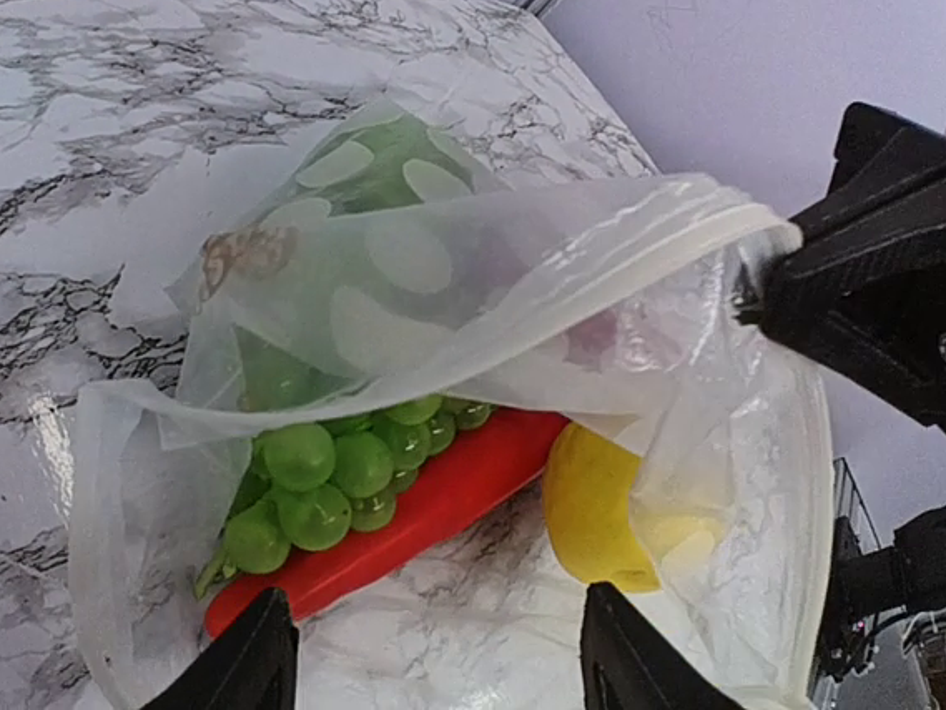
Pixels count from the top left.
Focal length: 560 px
how far from the green fruit @ <364, 461> are the gripper tips right now
A. 60 millimetres B. 29 millimetres C. 125 millimetres
-> A. 60 millimetres
